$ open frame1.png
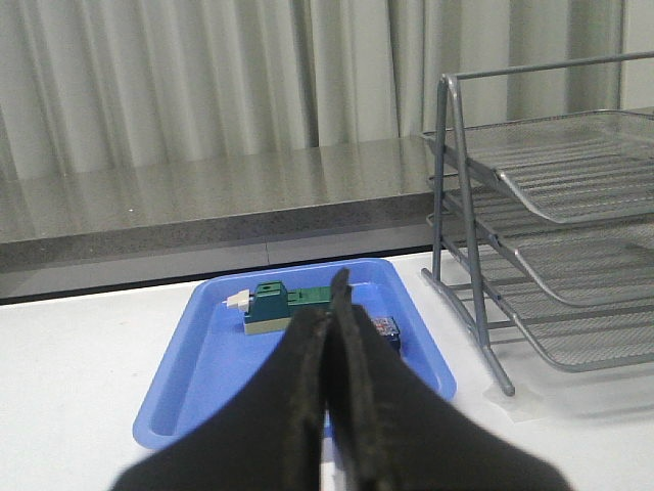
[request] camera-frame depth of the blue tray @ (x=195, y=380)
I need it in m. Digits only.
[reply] 0.486
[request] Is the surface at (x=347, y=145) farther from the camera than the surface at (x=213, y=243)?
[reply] yes
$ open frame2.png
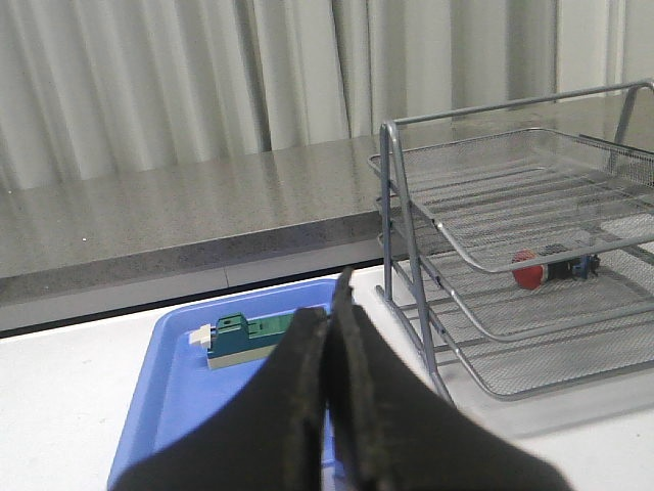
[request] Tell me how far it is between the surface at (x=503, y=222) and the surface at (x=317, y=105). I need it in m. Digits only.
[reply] 0.777
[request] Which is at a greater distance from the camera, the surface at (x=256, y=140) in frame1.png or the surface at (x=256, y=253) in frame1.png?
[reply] surface at (x=256, y=140) in frame1.png
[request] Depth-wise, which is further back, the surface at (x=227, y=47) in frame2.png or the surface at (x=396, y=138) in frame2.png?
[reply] surface at (x=227, y=47) in frame2.png
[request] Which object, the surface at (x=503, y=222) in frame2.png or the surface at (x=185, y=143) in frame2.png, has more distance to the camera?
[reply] surface at (x=185, y=143) in frame2.png
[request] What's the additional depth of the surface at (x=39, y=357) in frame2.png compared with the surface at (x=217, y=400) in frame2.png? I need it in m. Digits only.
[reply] 0.120
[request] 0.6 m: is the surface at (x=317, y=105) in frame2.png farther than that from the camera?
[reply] yes
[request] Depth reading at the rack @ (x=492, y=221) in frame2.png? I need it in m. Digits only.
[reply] 0.531
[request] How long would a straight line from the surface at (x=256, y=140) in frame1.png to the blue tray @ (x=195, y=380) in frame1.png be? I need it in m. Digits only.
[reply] 0.784
